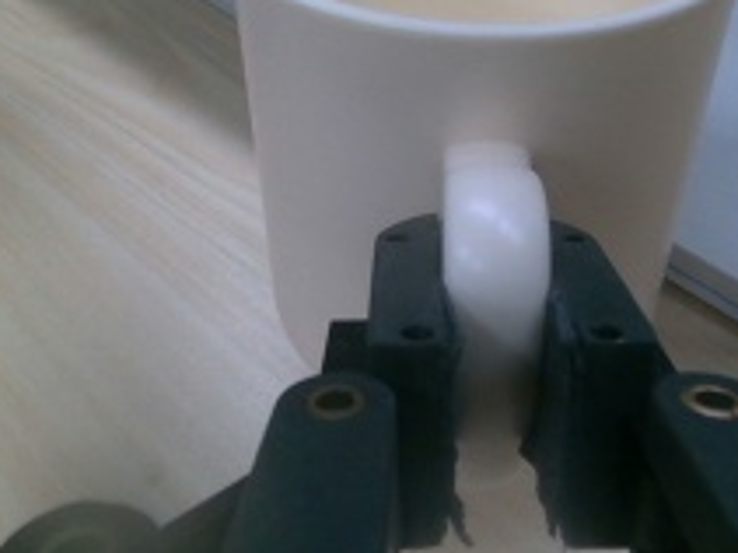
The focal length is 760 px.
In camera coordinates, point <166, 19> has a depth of 31.4 cm.
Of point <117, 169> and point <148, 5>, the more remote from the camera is point <148, 5>.
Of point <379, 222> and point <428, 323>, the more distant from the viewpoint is point <379, 222>.
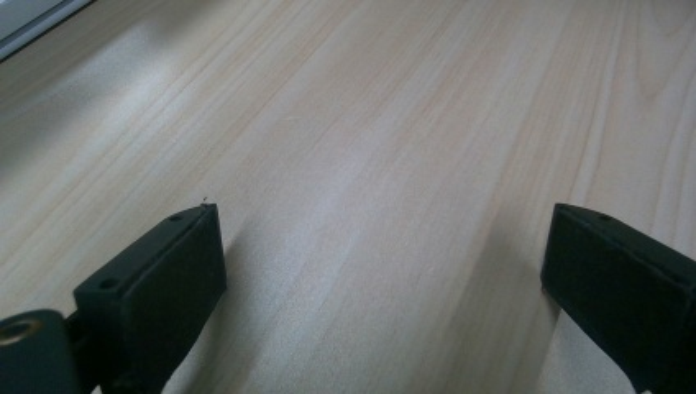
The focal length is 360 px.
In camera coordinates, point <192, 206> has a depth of 11.0 cm.
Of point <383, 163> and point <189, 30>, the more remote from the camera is point <189, 30>.
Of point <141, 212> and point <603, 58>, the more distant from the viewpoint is point <603, 58>.
